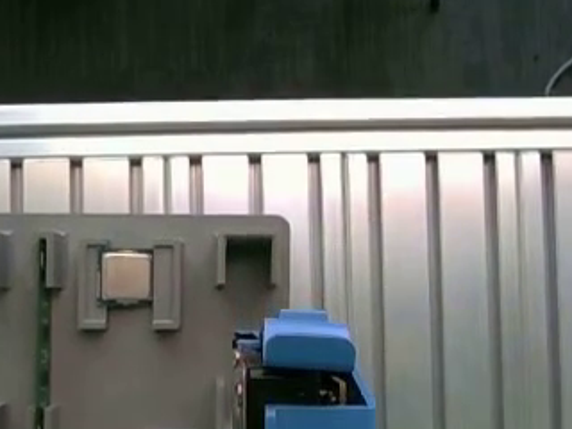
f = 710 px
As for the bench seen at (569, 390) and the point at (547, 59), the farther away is the point at (547, 59).
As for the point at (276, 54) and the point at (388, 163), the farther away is the point at (276, 54).
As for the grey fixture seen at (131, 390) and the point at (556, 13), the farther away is the point at (556, 13).
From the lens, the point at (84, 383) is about 17.4 inches away.
